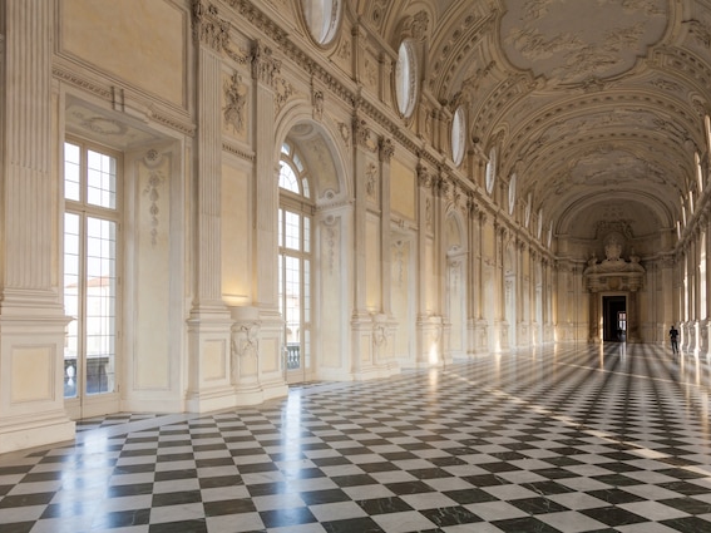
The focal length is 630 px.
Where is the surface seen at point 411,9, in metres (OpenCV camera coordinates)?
(1.45, -6.60, 16.15)

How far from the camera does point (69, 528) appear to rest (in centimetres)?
397

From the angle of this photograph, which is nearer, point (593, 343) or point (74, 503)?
point (74, 503)

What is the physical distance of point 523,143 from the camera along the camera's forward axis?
29867 millimetres

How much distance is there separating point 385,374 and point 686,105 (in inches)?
722

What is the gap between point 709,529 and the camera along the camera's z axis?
3.88 metres

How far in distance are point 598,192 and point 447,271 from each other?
25.3 m

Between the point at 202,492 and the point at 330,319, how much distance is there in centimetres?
926

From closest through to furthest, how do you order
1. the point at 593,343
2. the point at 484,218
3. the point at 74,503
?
1. the point at 74,503
2. the point at 484,218
3. the point at 593,343

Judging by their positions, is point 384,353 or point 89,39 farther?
point 384,353

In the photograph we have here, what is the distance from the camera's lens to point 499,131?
26860 mm

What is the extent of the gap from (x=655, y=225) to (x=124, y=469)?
4599cm

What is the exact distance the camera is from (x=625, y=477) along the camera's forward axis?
5217mm

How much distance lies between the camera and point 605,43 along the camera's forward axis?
2152 centimetres

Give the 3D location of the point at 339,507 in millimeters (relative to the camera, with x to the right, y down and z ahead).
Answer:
(-113, 1678, 4392)

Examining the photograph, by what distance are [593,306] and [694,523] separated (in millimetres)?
45621

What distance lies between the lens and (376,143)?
51.5 ft

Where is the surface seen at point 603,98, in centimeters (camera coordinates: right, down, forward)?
(1066, -721, 2689)

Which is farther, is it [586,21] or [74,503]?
[586,21]

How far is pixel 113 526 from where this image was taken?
4001mm

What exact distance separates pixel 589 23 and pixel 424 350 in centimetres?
1187

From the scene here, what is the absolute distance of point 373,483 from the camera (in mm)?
5030

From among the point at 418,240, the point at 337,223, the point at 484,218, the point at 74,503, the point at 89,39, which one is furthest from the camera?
the point at 484,218
